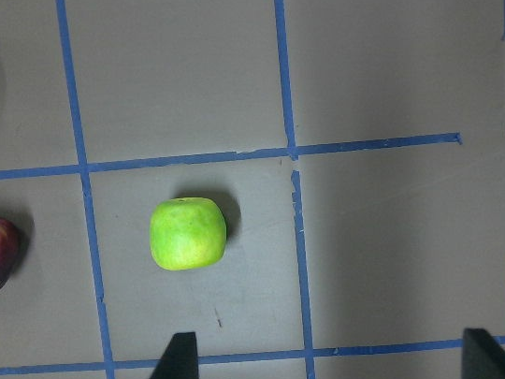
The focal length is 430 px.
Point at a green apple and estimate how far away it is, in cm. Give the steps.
Position in the image: (188, 226)
Edges: (150, 233), (225, 233)
Apparent size = 225 - 150 = 75 px
Real size ≈ 7.5 cm
Depth = focal length · real size / apparent size = 430 · 7.5 / 75 = 43.0 cm
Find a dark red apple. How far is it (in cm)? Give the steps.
Position in the image: (5, 233)
Edges: (5, 220), (5, 283)
Apparent size = 283 - 220 = 63 px
Real size ≈ 7.1 cm
Depth = focal length · real size / apparent size = 430 · 7.1 / 63 = 48.5 cm
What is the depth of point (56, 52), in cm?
47.9
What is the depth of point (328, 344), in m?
0.507
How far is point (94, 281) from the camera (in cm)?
50.8
